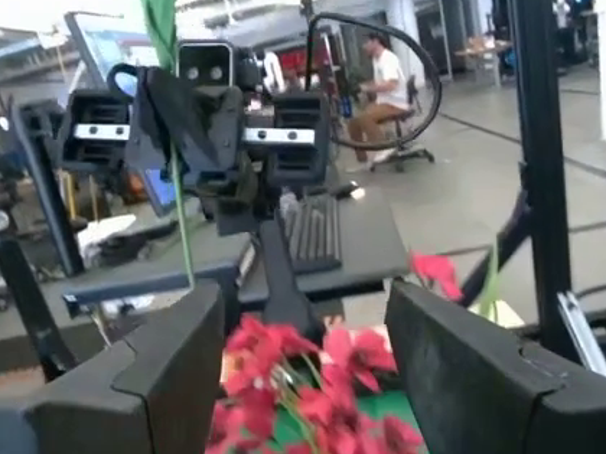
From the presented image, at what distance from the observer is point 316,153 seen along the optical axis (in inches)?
11.89

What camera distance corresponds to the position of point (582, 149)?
409.6cm

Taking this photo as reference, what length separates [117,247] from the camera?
1.096m

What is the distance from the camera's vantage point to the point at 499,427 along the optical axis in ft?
0.220

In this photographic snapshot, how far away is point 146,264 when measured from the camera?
39.02 inches

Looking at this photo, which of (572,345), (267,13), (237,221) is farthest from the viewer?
(267,13)

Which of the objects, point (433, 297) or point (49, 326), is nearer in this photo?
point (433, 297)

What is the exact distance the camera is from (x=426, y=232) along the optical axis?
3.141 metres

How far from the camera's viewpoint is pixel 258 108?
0.327 metres

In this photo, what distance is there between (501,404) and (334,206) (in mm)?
1217

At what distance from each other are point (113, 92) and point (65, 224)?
80.6 cm

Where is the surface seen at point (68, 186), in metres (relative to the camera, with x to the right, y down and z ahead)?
(-0.549, -0.094, 1.050)

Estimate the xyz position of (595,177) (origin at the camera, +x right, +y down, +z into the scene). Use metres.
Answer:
(2.062, -0.349, 3.453)

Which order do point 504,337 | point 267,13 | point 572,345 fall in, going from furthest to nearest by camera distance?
point 267,13 > point 572,345 > point 504,337

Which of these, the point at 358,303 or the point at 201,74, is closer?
the point at 201,74

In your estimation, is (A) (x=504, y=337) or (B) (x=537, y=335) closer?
(A) (x=504, y=337)

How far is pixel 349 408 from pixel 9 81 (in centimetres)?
572.7

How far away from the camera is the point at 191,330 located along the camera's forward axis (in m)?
0.077

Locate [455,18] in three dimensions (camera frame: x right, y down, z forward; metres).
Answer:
(1.698, -2.350, 5.327)

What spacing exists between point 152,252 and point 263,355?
2.736 feet

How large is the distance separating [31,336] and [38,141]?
1.676 metres

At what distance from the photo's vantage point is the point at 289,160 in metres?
0.308

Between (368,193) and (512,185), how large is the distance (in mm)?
2605
